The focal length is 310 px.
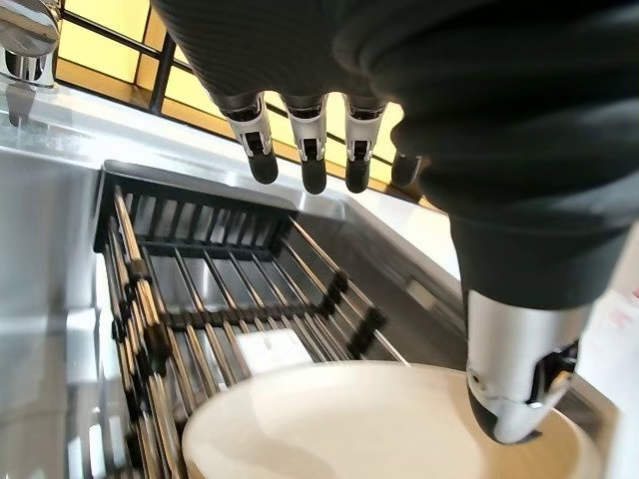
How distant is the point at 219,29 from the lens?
6.6 cm

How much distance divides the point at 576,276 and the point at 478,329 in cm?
2.7

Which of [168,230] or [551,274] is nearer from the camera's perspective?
[551,274]

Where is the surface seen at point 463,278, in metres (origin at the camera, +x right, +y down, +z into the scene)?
(0.035, 0.005, 0.079)

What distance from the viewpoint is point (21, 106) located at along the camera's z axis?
0.904 ft

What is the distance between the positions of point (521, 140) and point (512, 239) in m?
0.020

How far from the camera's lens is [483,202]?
0.188 ft

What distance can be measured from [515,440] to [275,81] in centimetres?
12.2

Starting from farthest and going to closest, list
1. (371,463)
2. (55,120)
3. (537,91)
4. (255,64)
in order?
(55,120)
(371,463)
(255,64)
(537,91)

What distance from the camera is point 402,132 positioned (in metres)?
0.063

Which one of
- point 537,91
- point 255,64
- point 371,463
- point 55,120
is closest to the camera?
point 537,91

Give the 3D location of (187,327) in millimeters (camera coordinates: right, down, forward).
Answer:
(-123, 62, 277)

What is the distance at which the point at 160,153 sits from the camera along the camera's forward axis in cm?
38.4

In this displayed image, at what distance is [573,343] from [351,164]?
133 millimetres

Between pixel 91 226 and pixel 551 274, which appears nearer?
pixel 551 274

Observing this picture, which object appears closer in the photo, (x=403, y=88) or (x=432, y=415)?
(x=403, y=88)

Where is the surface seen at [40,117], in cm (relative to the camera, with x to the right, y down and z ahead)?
(-26.5, -13.0, 28.8)

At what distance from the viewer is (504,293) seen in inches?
2.76

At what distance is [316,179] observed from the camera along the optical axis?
192 mm

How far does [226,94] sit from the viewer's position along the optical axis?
0.089 m

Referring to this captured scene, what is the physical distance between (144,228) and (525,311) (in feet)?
1.288

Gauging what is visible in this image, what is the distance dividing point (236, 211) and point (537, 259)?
1.318 feet

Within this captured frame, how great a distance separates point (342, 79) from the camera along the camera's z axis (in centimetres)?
7.6
